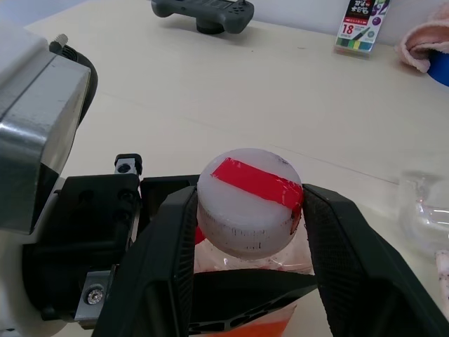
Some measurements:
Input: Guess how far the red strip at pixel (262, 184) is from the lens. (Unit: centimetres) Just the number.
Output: 9.7
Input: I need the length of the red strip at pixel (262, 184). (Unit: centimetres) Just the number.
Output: 3.3
